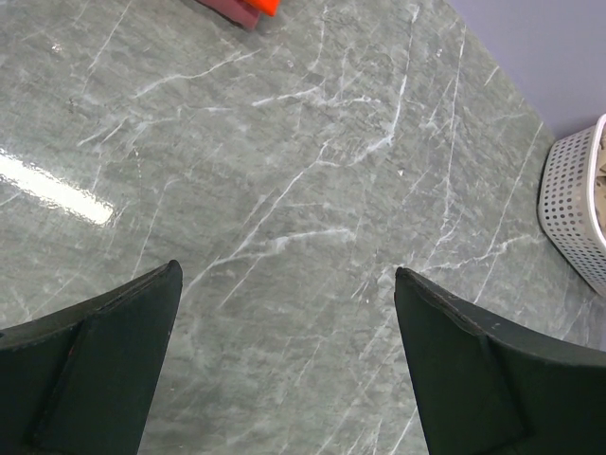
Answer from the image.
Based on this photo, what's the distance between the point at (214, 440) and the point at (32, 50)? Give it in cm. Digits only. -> 31.7
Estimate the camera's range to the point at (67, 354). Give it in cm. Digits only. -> 7.9
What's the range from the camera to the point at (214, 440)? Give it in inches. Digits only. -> 11.6
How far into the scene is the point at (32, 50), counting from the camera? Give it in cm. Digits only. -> 25.3
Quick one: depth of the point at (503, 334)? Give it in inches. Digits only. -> 3.2
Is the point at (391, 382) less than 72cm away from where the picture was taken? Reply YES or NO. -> YES.
